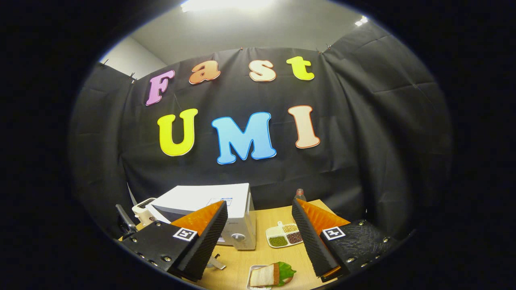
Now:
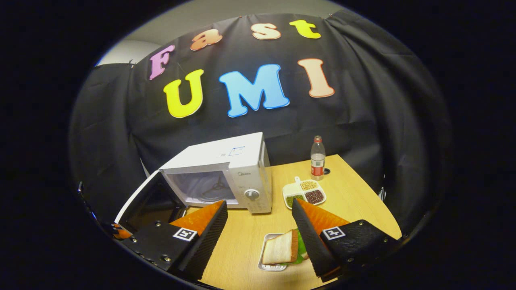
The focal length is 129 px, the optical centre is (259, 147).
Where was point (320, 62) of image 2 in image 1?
[309, 109]
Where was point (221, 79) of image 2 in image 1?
[213, 123]
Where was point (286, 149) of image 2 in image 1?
[269, 196]
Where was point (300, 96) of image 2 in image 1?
[287, 147]
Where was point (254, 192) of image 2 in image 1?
[241, 236]
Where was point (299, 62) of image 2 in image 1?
[289, 110]
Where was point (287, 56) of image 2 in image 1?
[279, 102]
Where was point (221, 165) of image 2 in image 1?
hidden
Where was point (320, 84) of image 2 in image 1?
[307, 134]
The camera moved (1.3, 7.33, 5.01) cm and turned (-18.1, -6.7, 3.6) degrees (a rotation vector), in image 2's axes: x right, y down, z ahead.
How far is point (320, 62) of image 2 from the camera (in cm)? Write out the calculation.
Match in image 1: (309, 109)
Lens distortion: too large to triangulate
Depth by eye ≈ 54.9 cm
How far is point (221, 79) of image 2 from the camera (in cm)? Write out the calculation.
Match in image 1: (213, 123)
Lens distortion: too large to triangulate
Depth by eye ≈ 61.7 cm
